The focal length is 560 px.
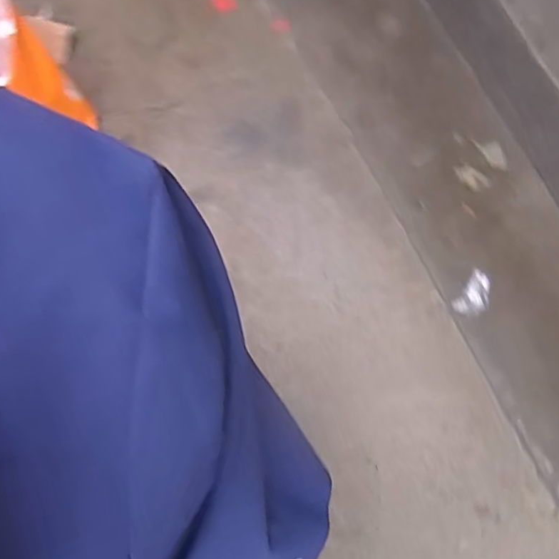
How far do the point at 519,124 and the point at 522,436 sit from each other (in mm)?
539

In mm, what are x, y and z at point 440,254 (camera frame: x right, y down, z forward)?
(281, -37, 972)

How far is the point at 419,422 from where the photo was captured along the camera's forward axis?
869mm

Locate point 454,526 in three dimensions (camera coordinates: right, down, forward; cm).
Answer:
(26.7, 37.6, 78.7)

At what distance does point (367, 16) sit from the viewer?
3.925 ft

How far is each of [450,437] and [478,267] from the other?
0.299 metres

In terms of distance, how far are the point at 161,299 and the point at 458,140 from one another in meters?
0.976

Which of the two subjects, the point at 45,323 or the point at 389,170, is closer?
the point at 45,323

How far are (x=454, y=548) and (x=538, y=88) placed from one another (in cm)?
75.8

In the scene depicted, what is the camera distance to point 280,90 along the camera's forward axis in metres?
1.149

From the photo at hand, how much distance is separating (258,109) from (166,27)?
0.242 meters

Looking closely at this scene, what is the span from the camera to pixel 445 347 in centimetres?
91.6

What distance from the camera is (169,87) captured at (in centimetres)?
115.4

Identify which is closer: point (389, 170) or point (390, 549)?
point (390, 549)

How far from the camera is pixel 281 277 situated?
3.250ft

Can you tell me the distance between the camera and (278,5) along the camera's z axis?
122.2 centimetres

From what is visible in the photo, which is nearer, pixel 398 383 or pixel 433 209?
pixel 398 383

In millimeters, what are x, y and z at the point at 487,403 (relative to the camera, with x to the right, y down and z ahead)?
(341, 204, 874)

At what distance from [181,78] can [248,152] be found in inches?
8.12

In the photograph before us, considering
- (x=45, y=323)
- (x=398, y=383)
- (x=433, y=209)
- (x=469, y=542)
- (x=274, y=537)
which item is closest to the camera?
(x=45, y=323)

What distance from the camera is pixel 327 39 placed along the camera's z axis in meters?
1.197

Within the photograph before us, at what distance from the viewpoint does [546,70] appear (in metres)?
0.949

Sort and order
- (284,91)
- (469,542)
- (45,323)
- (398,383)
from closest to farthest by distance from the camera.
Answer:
(45,323), (469,542), (398,383), (284,91)
